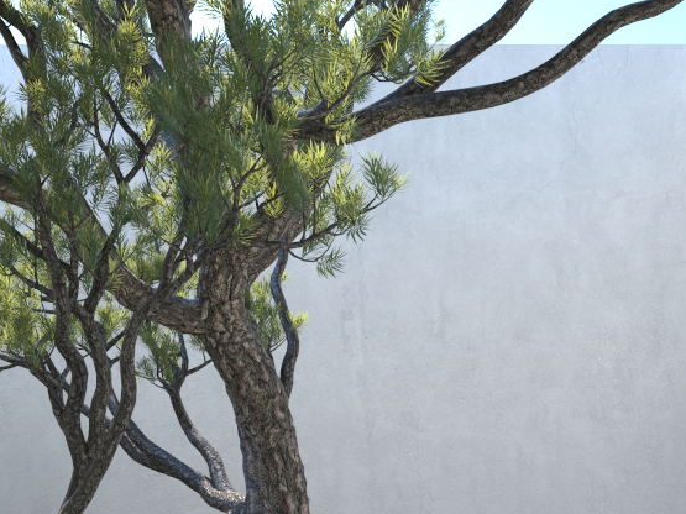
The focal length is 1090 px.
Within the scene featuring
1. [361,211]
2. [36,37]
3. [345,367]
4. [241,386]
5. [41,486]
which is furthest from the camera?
[345,367]

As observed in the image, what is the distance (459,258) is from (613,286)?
792mm

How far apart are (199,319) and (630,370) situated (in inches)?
146

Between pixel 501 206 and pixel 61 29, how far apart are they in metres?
3.84

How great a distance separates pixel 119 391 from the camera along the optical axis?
4959 millimetres

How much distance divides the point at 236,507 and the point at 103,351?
740mm

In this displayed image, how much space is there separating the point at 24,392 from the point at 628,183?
308 centimetres

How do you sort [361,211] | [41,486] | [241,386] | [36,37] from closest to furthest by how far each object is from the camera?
[361,211] < [36,37] < [241,386] < [41,486]

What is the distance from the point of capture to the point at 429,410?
522 centimetres

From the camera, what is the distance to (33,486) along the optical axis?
4.83 m

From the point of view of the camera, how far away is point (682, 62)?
566 centimetres

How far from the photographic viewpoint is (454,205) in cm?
536

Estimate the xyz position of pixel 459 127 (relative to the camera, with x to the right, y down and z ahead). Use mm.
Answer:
(553, -609, 5411)

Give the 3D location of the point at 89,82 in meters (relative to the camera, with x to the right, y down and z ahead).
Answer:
(-0.37, -0.26, 1.65)

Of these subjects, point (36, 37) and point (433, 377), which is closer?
point (36, 37)

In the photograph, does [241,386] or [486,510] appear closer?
[241,386]

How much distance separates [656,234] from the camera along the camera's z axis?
5.54m

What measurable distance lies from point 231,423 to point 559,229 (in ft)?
6.08

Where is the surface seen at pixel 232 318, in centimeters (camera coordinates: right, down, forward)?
(-22, 12, 219)

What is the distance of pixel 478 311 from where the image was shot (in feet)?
17.5

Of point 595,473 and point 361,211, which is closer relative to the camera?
point 361,211

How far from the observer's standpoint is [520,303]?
5.37m

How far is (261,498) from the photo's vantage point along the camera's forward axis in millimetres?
2169
